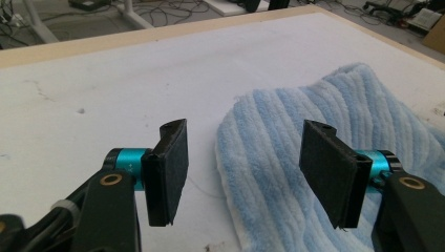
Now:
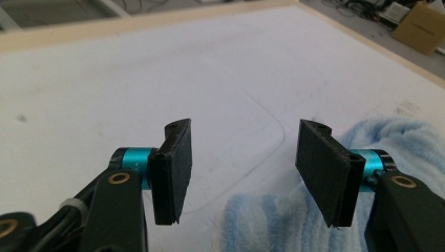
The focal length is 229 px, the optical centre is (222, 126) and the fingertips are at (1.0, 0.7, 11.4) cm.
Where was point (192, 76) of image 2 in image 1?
[225, 76]
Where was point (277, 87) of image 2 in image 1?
[305, 87]
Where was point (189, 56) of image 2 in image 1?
[221, 58]
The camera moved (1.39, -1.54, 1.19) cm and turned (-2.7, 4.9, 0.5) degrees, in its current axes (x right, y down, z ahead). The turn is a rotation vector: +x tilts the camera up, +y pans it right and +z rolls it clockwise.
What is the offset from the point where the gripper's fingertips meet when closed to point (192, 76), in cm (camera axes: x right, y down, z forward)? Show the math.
Match in image 1: (225, 76)
Lens distortion: small
Without the rotation = (225, 76) rotated by (2.7, -4.9, -0.5) degrees = (205, 64)
Parallax in x = 205 - 192 = 13 px
Pixels from centre = 205 - 222 = -17 px
Depth = (focal length * move right - pixels from centre * move ahead) / parallax = (229 * 1.39 - (-17) * 1.19) / 13 = (318.31 - (-20.23)) / 13 = 338.54 / 13 = 26.0 cm
Right of the camera = (x - centre x) * depth / focal length = (192 - 222) * 26.0 / 229 = -3.4 cm
Down from the camera = (y - centre y) * depth / focal length = (76 - 126) * 26.0 / 229 = -5.7 cm
From the fingertips = (right, down, depth) - fingertips = (-3.4, -5.7, 26.0) - (1.0, 0.7, 11.4) = (-4.4, -6.4, 14.6) cm
Would the fingertips close on that exact spot? no
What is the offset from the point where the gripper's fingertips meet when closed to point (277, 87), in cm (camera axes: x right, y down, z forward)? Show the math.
Match in image 1: (305, 87)
Lens distortion: small
Without the rotation = (305, 87) rotated by (2.7, -4.9, -0.5) degrees = (284, 76)
Parallax in y = 76 - 87 = -11 px
Pixels from centre = 76 - 126 = -50 px
Depth = (focal length * move down - pixels from centre * move ahead) / parallax = (229 * (-1.54) - (-50) * 1.19) / (-11) = (-352.66 - (-59.5)) / (-11) = -293.16 / (-11) = 26.7 cm
Right of the camera = (x - centre x) * depth / focal length = (277 - 222) * 26.7 / 229 = 6.4 cm
Down from the camera = (y - centre y) * depth / focal length = (87 - 126) * 26.7 / 229 = -4.5 cm
From the fingertips = (right, down, depth) - fingertips = (6.4, -4.5, 26.7) - (1.0, 0.7, 11.4) = (5.4, -5.2, 15.3) cm
Would the fingertips close on that exact spot? no
